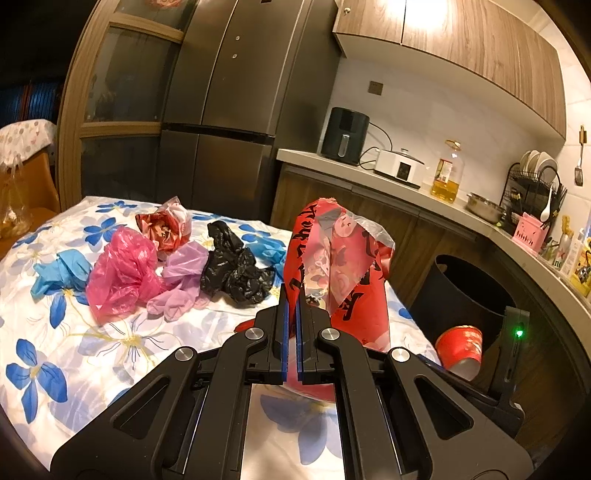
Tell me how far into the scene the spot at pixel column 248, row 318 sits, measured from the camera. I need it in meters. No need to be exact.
0.24 m

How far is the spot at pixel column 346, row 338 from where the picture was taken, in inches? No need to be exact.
3 in

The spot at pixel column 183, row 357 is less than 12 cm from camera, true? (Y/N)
Y

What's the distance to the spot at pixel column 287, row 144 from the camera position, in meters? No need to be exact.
0.98 m

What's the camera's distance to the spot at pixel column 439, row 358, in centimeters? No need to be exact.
25 cm

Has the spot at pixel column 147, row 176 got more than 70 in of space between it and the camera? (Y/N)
N

